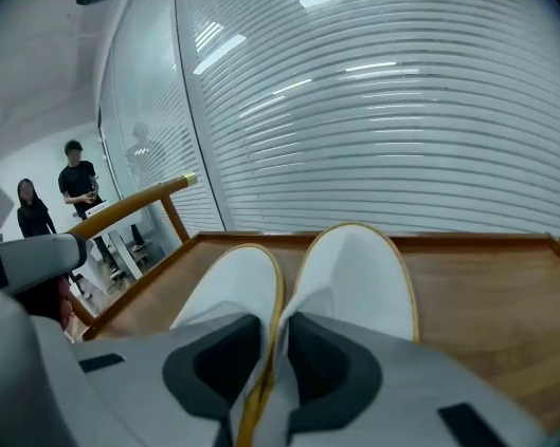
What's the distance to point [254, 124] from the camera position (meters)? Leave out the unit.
0.37
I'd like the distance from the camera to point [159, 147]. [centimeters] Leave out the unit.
63
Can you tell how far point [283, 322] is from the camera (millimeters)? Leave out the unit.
74
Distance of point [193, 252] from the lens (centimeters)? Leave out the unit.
27
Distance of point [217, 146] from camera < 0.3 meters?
Nope
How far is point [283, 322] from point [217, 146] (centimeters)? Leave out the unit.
51
